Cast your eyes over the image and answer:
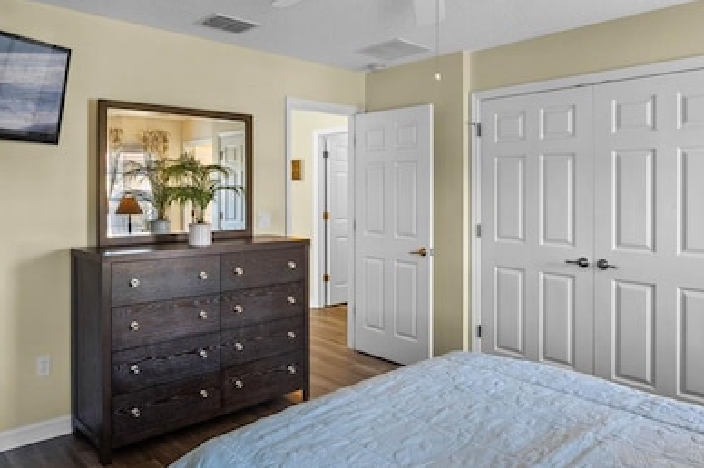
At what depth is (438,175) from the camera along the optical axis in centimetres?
432

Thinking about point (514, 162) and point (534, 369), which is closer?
point (534, 369)

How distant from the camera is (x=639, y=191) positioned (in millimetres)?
3498

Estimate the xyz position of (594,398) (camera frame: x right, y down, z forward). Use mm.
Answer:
(871, 597, 2181)

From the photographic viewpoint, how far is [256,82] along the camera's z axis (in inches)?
153

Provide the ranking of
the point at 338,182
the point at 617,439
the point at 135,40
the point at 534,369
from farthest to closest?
the point at 338,182
the point at 135,40
the point at 534,369
the point at 617,439

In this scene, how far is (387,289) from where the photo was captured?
182 inches

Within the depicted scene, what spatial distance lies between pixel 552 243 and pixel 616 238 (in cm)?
39

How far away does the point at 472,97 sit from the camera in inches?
163

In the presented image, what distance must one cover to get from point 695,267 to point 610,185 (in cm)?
63

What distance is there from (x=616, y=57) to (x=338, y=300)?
393 cm

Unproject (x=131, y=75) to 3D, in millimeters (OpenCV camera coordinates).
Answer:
(-1393, -1002, 3130)

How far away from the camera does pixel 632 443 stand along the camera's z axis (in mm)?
1811

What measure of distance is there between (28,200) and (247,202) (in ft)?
4.89

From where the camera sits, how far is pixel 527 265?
13.2 feet

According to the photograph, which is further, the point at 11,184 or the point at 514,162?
the point at 514,162

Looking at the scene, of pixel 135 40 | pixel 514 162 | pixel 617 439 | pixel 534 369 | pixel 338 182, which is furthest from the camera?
pixel 338 182

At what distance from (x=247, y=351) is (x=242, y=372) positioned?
133mm

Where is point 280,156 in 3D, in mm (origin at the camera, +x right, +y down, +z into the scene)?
(-574, -608, 4091)

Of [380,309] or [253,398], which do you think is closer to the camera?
[253,398]

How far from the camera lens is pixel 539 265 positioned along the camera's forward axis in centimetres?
395

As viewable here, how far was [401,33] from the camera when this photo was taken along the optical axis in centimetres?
358

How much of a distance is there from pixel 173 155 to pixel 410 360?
2.50 m
